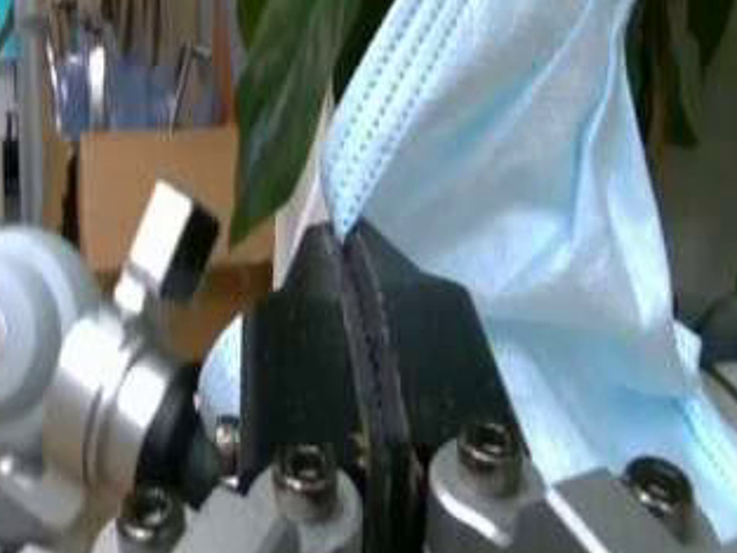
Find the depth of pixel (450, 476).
9.5 cm
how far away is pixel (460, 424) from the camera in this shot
10.4 cm
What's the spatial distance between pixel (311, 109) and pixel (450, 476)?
56.2 cm
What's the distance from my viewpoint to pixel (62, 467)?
39.1 cm
